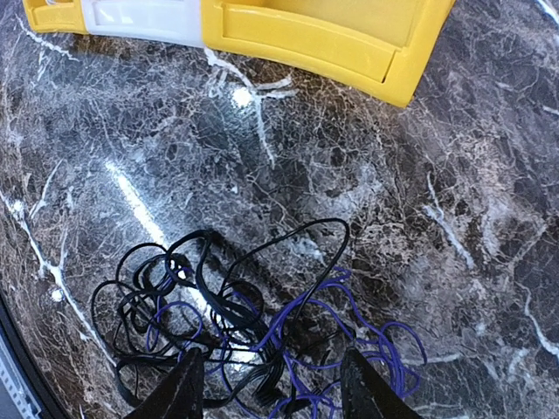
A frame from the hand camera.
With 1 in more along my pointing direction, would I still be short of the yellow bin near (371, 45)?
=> Yes.
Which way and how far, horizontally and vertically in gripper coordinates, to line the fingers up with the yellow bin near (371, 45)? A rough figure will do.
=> Move 0.05 m right and 0.10 m up.
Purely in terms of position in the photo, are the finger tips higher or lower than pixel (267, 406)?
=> The finger tips are higher in the photo.
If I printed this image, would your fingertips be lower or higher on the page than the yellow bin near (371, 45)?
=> The fingertips are lower in the image.
